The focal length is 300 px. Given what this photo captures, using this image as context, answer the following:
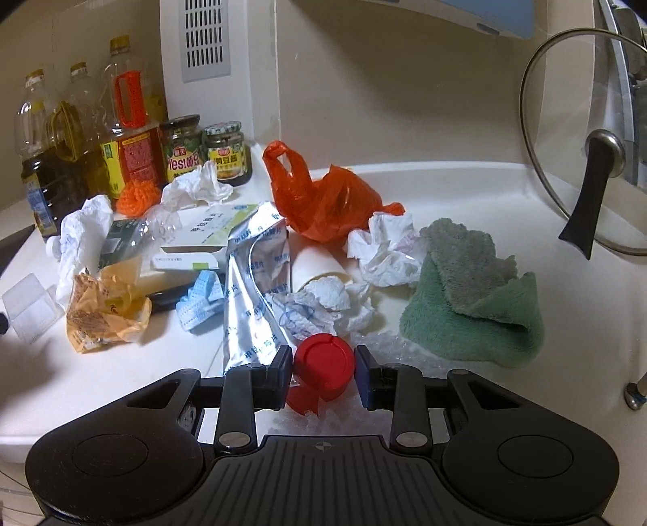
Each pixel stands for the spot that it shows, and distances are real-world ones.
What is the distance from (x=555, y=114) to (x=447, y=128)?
249mm

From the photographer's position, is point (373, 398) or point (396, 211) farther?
point (396, 211)

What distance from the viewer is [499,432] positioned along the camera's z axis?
0.176 ft

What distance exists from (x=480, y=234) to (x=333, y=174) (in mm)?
133

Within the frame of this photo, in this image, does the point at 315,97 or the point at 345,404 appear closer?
the point at 345,404

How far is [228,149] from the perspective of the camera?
1.349 ft

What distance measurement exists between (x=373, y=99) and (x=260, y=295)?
0.252 metres

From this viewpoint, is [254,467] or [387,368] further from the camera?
[387,368]

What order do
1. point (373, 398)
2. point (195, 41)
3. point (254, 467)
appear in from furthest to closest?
point (195, 41) → point (373, 398) → point (254, 467)

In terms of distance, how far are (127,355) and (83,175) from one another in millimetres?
345

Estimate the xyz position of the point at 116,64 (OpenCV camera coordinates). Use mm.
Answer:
(-304, -322, 283)

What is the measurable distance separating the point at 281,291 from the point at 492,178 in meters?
0.393

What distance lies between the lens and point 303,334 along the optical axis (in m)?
0.173

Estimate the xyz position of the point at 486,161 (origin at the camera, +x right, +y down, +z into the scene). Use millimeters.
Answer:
(257, -186, 394)

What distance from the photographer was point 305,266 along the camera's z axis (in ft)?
0.758

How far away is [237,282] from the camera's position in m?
0.202

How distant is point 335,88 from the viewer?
10.73 inches

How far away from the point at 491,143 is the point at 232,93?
0.421 metres

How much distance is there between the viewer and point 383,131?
1.048 ft

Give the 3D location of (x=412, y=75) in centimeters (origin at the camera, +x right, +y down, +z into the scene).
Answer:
(10.7, -24.0, 28.4)

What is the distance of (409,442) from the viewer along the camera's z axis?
0.056m

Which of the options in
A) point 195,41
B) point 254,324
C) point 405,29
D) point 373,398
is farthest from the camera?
point 195,41

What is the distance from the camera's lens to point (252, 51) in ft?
1.161
